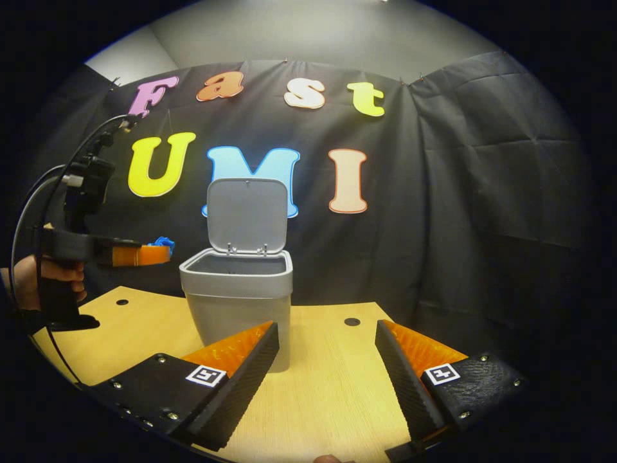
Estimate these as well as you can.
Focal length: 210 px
### For the grey bin and the surface at 206,354, whose distance to the camera is larger? Return JSON.
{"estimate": "grey bin"}

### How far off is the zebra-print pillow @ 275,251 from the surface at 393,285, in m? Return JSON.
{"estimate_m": null}

### The surface at 353,161 to the surface at 241,343, how far, in m? Return JSON.
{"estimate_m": 0.822}

